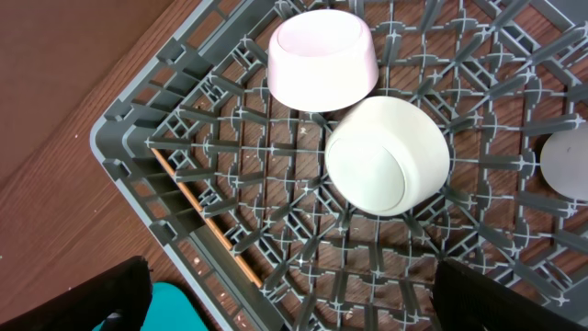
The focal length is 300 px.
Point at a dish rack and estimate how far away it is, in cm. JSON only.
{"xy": [292, 262], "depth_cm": 38.9}
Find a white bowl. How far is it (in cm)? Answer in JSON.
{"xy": [387, 151], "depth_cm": 24.8}
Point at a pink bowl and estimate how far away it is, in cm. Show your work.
Position in the image: (323, 64)
Endpoints: (268, 60), (376, 60)
Apparent span = 376 - 268 = 108 px
Actual span ≈ 10.2 cm
Depth = focal length · actual span / apparent span = 300 · 10.2 / 108 = 28.3 cm
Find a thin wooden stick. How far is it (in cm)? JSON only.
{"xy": [185, 188], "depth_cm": 40.5}
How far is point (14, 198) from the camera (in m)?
0.519
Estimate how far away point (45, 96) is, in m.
0.429
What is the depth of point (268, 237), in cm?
39.6
